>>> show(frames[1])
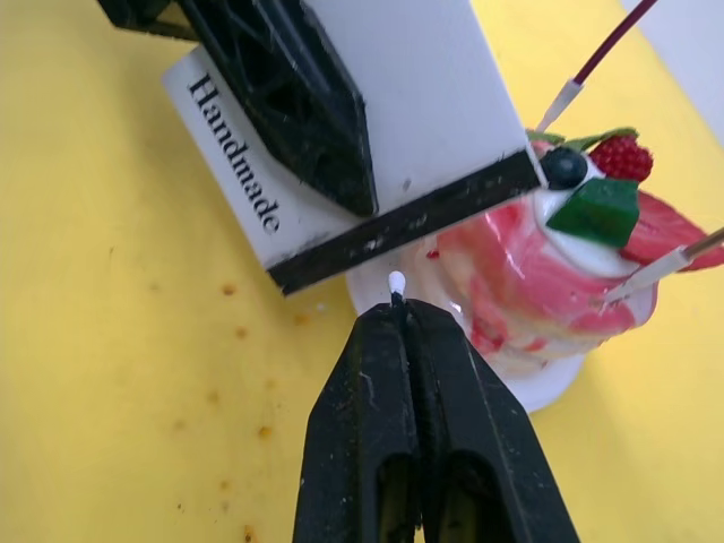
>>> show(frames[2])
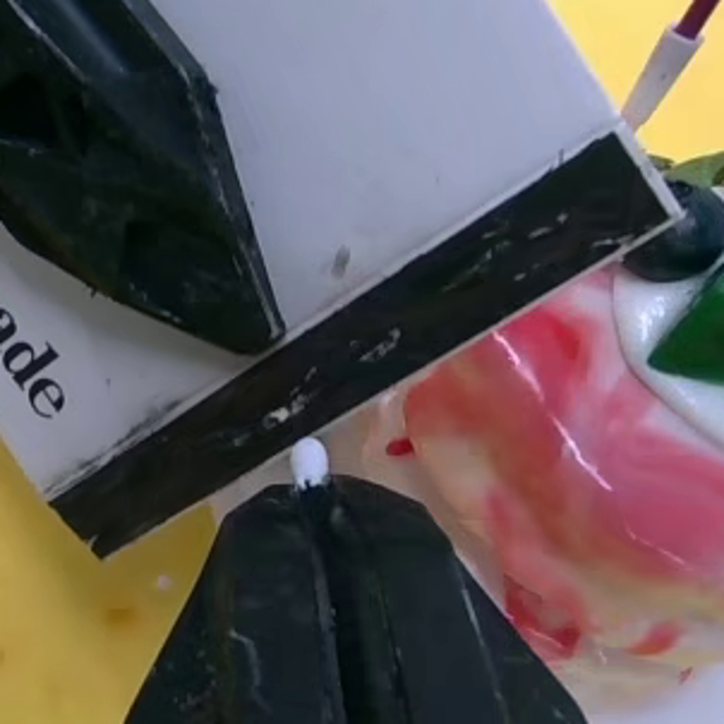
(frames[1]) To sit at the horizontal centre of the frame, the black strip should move left.
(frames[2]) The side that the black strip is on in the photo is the right.
